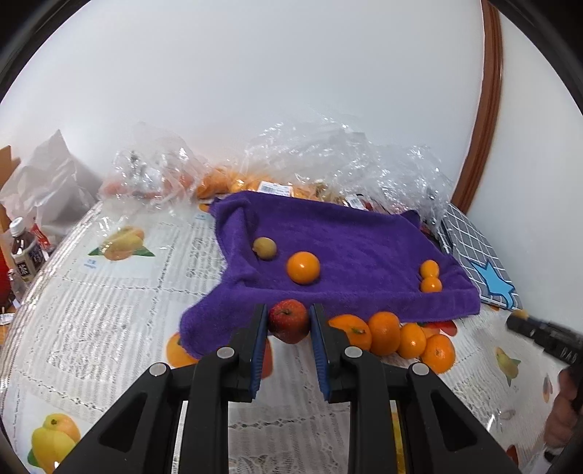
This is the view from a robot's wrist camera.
**Question:** Suppose the orange located at (x=357, y=330) and the yellow-green fruit located at (x=266, y=249) switched positions. On which side of the yellow-green fruit located at (x=266, y=249) would the orange located at (x=357, y=330) then be, right or left? Return JSON.
**Answer:** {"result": "left"}

**Question:** If the camera photo were rotated 180 degrees, which side of the yellow-green fruit located at (x=266, y=249) would the orange located at (x=357, y=330) appear on: left or right? Return JSON.
**Answer:** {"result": "left"}

